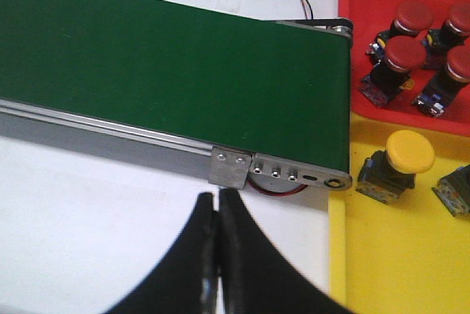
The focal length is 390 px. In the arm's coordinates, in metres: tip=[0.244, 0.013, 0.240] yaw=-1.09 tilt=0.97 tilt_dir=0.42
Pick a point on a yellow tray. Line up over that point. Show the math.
Yellow tray: at (391, 251)
Spot straight below the gripper: below the image
Error right in the image ≈ 0.166 m
Error up in the image ≈ 0.057 m
Image right, in the arm's axes = (cos(yaw), sin(yaw)) = (cos(-1.09), sin(-1.09)) = (0.462, -0.887)
Image up, in the arm's axes = (-sin(yaw), cos(yaw)) = (0.887, 0.462)
Move = error right × image right + error up × image up = 0.166 × (0.462, -0.887) + 0.057 × (0.887, 0.462) = (0.127, -0.121) m
New position = tip + move = (0.244, 0.013) + (0.127, -0.121) = (0.371, -0.108) m
Length of the move = √(0.127² + (-0.121)²) = 0.175 m
Already lined up (within 0.02 m)? 0.175 ≥ 0.02, so no
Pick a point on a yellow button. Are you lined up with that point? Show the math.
Yellow button: at (409, 151)
Spot straight below the gripper: below the image
Error right in the image ≈ 0.161 m
Error up in the image ≈ 0.112 m
Image right, in the arm's axes = (cos(yaw), sin(yaw)) = (cos(-1.09), sin(-1.09)) = (0.462, -0.887)
Image up, in the arm's axes = (-sin(yaw), cos(yaw)) = (0.887, 0.462)
Move = error right × image right + error up × image up = 0.161 × (0.462, -0.887) + 0.112 × (0.887, 0.462) = (0.174, -0.091) m
New position = tip + move = (0.244, 0.013) + (0.174, -0.091) = (0.418, -0.078) m
Length of the move = √(0.174² + (-0.091)²) = 0.196 m
Lined up (within 0.02 m)? 0.196 ≥ 0.02, so no
